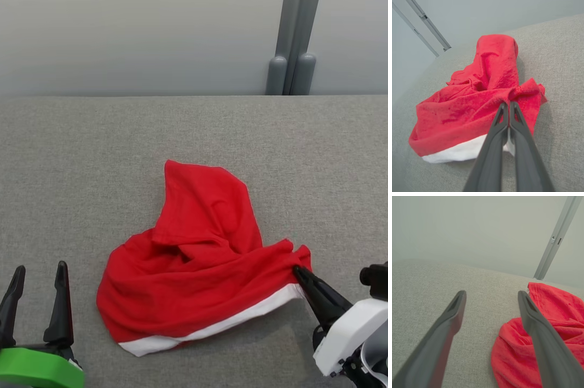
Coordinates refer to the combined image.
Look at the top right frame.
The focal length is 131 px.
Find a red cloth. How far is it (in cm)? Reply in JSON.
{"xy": [472, 106], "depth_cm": 15.8}
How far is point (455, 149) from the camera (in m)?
0.15
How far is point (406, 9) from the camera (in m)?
0.79
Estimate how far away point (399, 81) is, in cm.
76.7
